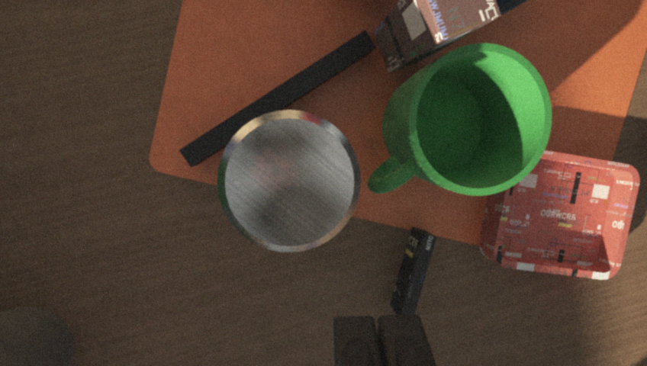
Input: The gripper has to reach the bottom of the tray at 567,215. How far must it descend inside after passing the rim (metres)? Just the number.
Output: 0.017
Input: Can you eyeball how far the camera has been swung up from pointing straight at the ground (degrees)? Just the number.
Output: 9
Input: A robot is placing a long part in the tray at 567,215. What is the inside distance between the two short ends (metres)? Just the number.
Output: 0.100
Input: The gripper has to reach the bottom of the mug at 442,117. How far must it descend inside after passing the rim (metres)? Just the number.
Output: 0.068
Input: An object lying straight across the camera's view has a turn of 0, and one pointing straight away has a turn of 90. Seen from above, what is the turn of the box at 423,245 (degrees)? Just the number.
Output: 75
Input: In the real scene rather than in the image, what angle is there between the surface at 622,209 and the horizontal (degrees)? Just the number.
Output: 90
